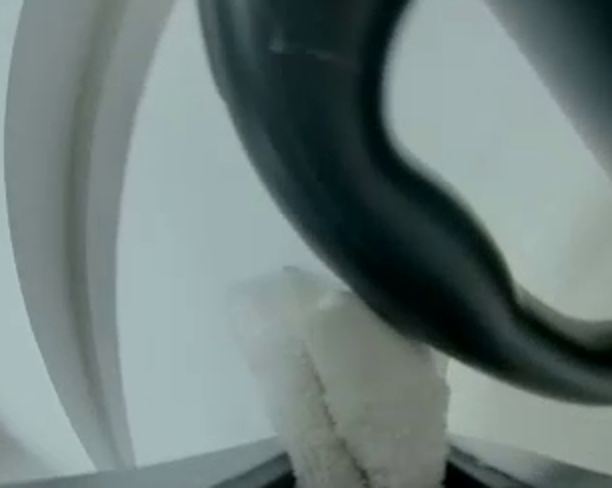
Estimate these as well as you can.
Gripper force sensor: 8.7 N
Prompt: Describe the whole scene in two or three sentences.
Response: A soft, fuzzy, cloth-like piece sticks up from the bottom edge of the view, against a smooth, pale background. A thick, glossy, curved shape like a handle sweeps across the upper right, and a pale curved band runs down the left side. The picture is a close-up and somewhat blurry.

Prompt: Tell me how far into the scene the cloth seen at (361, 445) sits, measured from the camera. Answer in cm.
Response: 6.6 cm

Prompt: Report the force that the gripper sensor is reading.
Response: The gripper force sensor reads 8.7 N.

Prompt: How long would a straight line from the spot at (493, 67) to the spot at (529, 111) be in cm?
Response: 7.6 cm

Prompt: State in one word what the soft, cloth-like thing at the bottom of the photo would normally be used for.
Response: Wiping

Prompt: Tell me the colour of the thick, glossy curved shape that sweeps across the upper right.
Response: Black, with a slight bluish tint

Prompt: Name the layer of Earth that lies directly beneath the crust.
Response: The mantle

